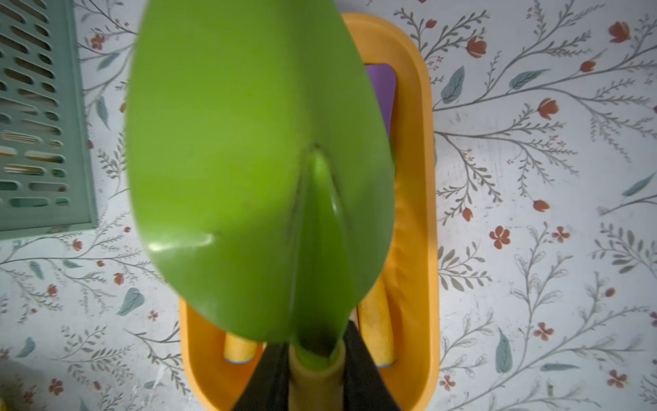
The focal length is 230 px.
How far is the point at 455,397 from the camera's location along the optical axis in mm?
200

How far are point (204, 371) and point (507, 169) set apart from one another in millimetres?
276

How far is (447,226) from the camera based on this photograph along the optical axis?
0.199 meters

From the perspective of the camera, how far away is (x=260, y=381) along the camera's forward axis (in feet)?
0.209

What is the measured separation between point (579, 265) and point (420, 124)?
7.27 inches

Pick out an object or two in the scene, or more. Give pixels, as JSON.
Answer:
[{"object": "shovel", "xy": [248, 160]}]

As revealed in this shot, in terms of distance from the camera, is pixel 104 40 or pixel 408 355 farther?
pixel 104 40

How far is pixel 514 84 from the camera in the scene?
0.193 m

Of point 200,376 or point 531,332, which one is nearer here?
point 200,376

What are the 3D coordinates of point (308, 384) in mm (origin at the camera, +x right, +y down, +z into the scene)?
(-3, 50, 67)

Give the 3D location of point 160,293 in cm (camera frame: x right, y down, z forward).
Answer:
(-15.7, 8.5, 22.8)

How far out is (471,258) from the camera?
0.198m

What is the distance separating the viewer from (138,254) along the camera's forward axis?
0.756 feet

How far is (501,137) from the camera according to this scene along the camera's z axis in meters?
0.194

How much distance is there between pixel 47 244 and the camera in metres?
0.241

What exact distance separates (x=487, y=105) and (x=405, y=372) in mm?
207

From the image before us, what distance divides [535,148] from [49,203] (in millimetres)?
416

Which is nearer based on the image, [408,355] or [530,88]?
[408,355]
